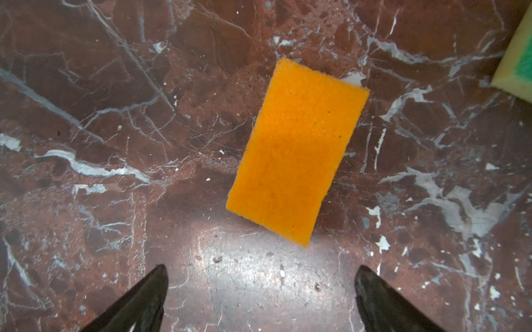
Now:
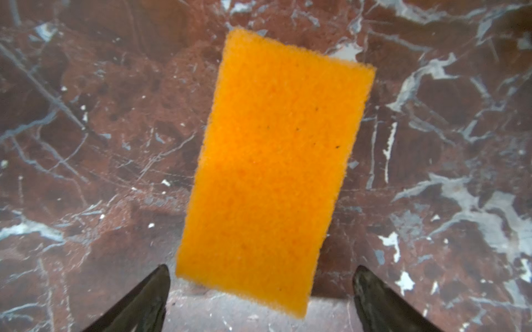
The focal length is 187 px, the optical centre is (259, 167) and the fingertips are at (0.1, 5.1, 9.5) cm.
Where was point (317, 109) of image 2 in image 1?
[329, 112]
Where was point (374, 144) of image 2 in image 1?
[368, 141]
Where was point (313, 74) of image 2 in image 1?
[328, 90]
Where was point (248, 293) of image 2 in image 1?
[272, 225]
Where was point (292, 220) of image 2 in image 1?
[305, 180]
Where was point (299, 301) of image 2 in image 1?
[304, 235]
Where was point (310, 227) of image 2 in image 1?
[317, 187]
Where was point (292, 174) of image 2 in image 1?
[309, 151]
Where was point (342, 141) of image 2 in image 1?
[344, 133]
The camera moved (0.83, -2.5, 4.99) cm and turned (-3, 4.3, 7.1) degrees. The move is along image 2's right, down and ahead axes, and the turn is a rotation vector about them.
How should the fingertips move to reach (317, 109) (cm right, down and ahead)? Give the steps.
Match in image 1: (329, 112)
Lens distortion: small, but non-square pixels can throw off triangulation
Depth by eye ~ 8.8 cm
Right of the camera ~ 2.7 cm
Down from the camera ~ -2.5 cm
From the fingertips = (right, down, depth) - fingertips = (2.7, -2.5, 8.8) - (0.1, 5.1, 9.5) = (2.6, -7.6, -0.7) cm
Would closing now pinch that exact spot? no
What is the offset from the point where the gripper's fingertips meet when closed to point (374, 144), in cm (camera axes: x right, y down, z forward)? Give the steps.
Match in image 1: (368, 141)
Lens distortion: small
Without the rotation = (368, 141) rotated by (3, -4.3, -7.1) degrees = (347, 120)
Shift in x = 347 - 374 = -27 px
Pixels from centre = 347 - 259 = 88 px
Depth = (focal length * move right - pixels from centre * move ahead) / shift = (187 * 0.83 - 88 * 4.99) / (-27) = (155.21 - 439.12) / (-27) = -283.91 / (-27) = 10.5 cm
Right of the camera = (x - centre x) * depth / focal length = (374 - 259) * 10.5 / 187 = 6.5 cm
Down from the camera = (y - centre y) * depth / focal length = (144 - 167) * 10.5 / 187 = -1.3 cm
From the fingertips = (right, down, depth) - fingertips = (6.5, -1.3, 10.5) - (0.1, 5.1, 9.5) = (6.4, -6.4, 1.0) cm
Would closing now pinch that exact spot? no
